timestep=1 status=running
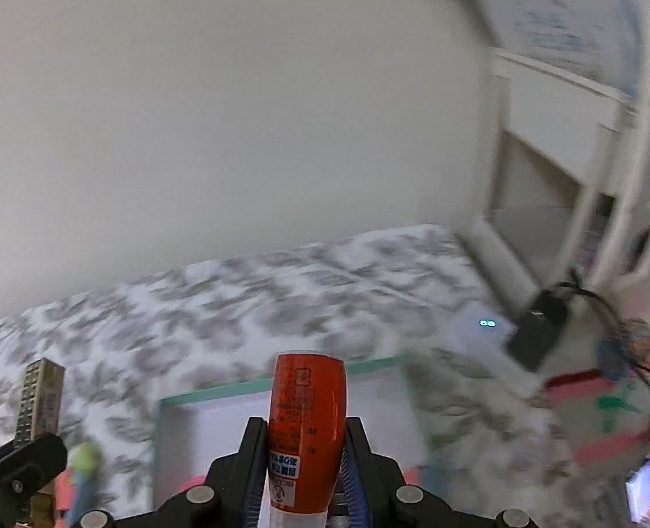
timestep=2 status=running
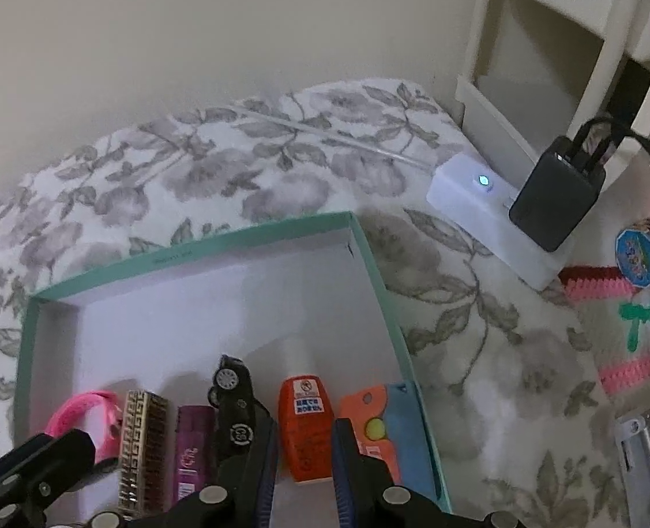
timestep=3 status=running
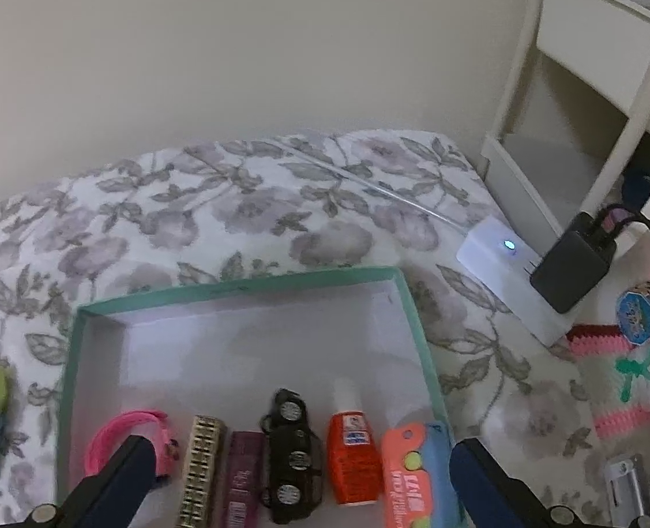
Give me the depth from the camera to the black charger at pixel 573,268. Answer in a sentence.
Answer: The depth is 206 mm.
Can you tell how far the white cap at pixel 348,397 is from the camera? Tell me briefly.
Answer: Depth: 208 mm.
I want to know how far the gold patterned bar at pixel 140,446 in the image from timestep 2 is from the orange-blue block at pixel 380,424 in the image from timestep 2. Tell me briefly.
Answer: Roughly 120 mm in a straight line.
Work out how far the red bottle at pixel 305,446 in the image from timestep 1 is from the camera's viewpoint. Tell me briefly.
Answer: 94 mm from the camera.
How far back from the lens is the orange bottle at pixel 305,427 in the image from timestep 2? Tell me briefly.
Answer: Looks like 152 mm.
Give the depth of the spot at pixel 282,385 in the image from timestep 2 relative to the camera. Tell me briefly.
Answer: 168 mm, roughly.
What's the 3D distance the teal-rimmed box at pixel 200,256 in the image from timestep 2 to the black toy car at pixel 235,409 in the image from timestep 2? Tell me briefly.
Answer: roughly 106 mm
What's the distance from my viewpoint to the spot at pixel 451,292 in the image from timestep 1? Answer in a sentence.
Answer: The camera is 418 mm from the spot at pixel 451,292 in the image from timestep 1.
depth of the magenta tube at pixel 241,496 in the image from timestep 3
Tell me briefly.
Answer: 156 mm, roughly.
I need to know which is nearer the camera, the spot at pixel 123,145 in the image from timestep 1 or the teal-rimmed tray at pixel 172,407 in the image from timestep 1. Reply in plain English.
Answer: Closer: the teal-rimmed tray at pixel 172,407 in the image from timestep 1
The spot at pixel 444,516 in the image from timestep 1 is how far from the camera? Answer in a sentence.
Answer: The spot at pixel 444,516 in the image from timestep 1 sits about 61 mm away.
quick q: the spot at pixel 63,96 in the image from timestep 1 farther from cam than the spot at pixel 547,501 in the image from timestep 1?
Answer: yes
